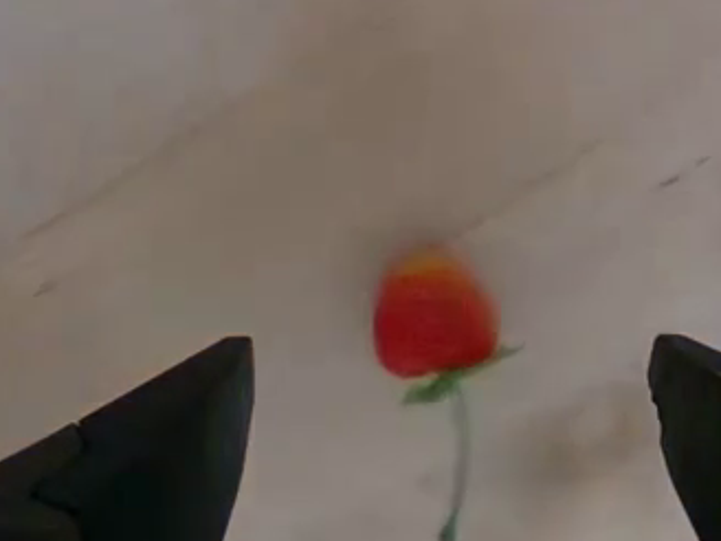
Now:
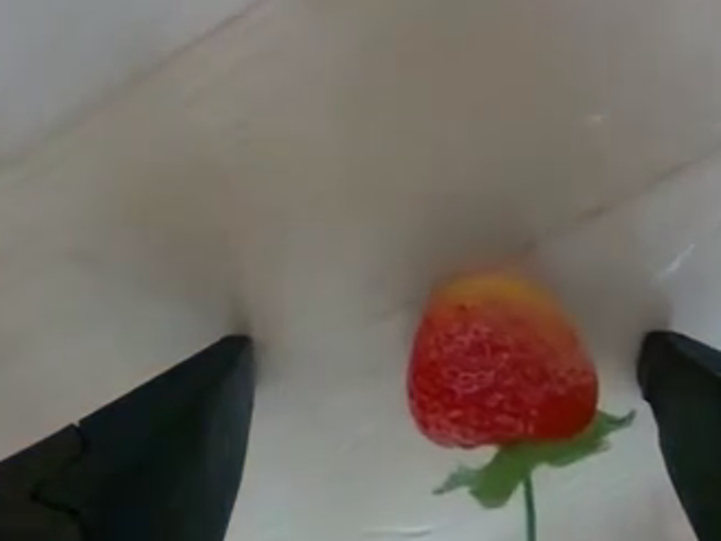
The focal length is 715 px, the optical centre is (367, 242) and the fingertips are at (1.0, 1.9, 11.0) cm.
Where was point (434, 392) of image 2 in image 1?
[388, 331]
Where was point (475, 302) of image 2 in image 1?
[415, 272]
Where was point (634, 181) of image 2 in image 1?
[515, 189]
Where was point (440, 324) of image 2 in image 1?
[392, 289]
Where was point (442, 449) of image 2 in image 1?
[398, 378]
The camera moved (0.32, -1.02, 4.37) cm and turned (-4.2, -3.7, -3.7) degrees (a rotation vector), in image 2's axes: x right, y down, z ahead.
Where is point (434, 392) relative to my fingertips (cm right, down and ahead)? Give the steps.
Same point in image 1: (388, 331)
Lens distortion: small
Without the rotation = (388, 331) rotated by (4.2, 3.7, 3.7) degrees = (430, 281)
Parallax in y = 281 - 392 = -111 px
Pixels from centre = 281 - 242 = 39 px
Depth = (focal length * move down - pixels from centre * move ahead) / parallax = (715 * (-1.02) - 39 * 4.37) / (-111) = (-729.3 - 170.43) / (-111) = -899.73 / (-111) = 8.1 cm
Right of the camera = (x - centre x) * depth / focal length = (434 - 367) * 8.1 / 715 = 0.8 cm
Down from the camera = (y - centre y) * depth / focal length = (392 - 242) * 8.1 / 715 = 1.7 cm
Offset = (right, down, depth) - fingertips = (0.8, 1.7, 8.1) - (1.0, 1.9, 11.0) = (-0.2, -0.2, -2.9) cm
Would the fingertips close on that exact spot? maybe
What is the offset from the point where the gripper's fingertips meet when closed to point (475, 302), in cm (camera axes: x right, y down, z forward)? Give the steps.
Same point in image 1: (415, 272)
Lens distortion: small
Without the rotation = (415, 272) rotated by (4.2, 3.7, 3.7) degrees = (461, 224)
Parallax in y = 224 - 302 = -78 px
Pixels from centre = 224 - 242 = -18 px
Depth = (focal length * move down - pixels from centre * move ahead) / parallax = (715 * (-1.02) - (-18) * 4.37) / (-78) = (-729.3 - (-78.66)) / (-78) = -650.64 / (-78) = 8.3 cm
Right of the camera = (x - centre x) * depth / focal length = (475 - 367) * 8.3 / 715 = 1.3 cm
Down from the camera = (y - centre y) * depth / focal length = (302 - 242) * 8.3 / 715 = 0.7 cm
Offset = (right, down, depth) - fingertips = (1.3, 0.7, 8.3) - (1.0, 1.9, 11.0) = (0.3, -1.2, -2.7) cm
Would the fingertips close on that exact spot? no
